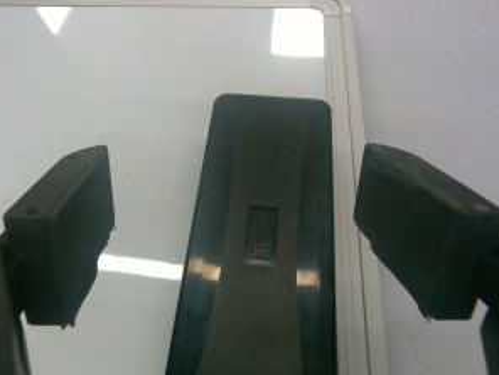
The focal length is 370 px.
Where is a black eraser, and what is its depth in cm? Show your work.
Position in the image: (265, 240)
Opposite edges: (191, 234), (332, 234)
Apparent span = 332 - 191 = 141 px
Physical span: about 5.1 cm
Depth = focal length * physical span / apparent span = 370 * 5.1 / 141 = 13.4 cm
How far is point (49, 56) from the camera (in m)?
0.232
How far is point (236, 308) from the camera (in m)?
0.121
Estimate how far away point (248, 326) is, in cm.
11.8
